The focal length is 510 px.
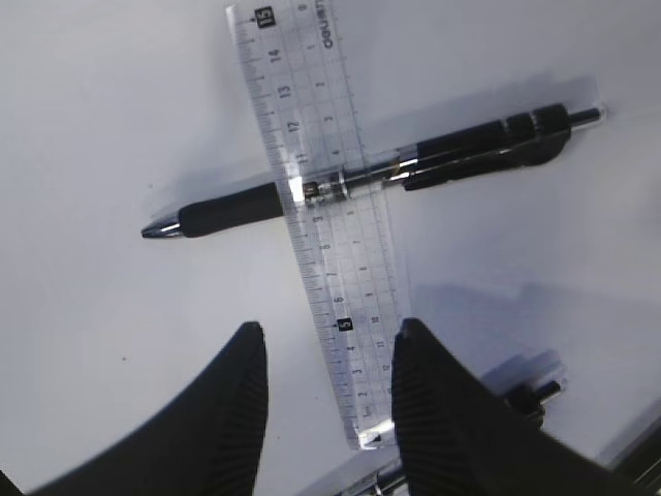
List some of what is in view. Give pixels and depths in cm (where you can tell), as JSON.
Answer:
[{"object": "clear ruler", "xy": [322, 207]}, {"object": "black pen", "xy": [362, 182], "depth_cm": 15.7}]

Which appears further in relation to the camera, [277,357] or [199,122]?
[277,357]

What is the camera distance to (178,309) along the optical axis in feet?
0.620

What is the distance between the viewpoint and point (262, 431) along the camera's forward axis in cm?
11.1

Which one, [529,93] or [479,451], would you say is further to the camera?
[529,93]

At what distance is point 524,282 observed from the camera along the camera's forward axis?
0.550 ft

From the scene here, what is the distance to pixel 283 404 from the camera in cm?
19.5

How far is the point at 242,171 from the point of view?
0.169 m

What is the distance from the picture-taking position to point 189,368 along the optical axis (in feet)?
0.645

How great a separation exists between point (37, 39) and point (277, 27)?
0.283ft

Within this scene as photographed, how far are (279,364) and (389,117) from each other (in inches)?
3.89

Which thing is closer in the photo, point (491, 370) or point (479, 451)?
point (479, 451)

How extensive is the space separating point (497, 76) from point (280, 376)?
5.05 inches

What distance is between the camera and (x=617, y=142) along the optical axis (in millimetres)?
151

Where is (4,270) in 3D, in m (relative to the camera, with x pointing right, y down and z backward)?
(-0.126, 0.016, -0.196)

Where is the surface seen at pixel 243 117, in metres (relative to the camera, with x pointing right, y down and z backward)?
(-0.029, -0.036, -0.164)

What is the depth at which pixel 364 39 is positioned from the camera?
0.497 feet

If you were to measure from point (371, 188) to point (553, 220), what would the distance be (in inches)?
2.29
